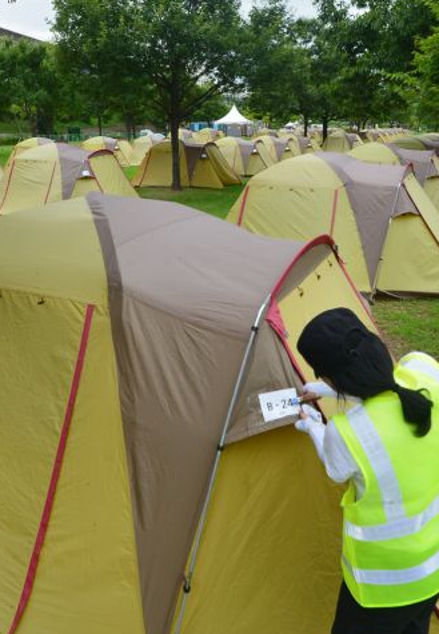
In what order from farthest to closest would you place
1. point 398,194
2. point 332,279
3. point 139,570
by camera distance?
1. point 398,194
2. point 332,279
3. point 139,570

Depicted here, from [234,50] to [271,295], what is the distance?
15.0m

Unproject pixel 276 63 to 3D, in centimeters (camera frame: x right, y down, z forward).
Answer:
(163, -729, 1640)

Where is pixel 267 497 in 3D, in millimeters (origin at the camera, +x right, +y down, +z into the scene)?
(229, 870, 2792)

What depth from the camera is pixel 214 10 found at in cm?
1578

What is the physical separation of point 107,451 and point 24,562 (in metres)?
0.72

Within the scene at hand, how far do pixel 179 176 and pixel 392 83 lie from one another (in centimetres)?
690

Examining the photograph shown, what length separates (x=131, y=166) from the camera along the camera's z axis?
26.9 m

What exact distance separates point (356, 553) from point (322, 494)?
2.39 ft

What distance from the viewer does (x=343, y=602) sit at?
2.22 m

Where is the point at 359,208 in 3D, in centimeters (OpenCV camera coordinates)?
(195, -152, 808)

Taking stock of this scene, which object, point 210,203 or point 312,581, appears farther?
point 210,203

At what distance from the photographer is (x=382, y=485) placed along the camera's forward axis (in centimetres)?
195

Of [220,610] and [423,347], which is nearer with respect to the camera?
[220,610]

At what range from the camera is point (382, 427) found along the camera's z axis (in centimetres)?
192

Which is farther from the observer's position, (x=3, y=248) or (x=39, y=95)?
(x=39, y=95)

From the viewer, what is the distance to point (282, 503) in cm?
280

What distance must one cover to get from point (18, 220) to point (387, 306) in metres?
5.57

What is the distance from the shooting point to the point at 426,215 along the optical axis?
813 centimetres

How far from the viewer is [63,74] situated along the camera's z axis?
1649 centimetres

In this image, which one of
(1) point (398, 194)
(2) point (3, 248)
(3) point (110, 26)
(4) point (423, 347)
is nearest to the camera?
(2) point (3, 248)

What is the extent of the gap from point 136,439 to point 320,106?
99.9 feet

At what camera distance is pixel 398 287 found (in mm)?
8148
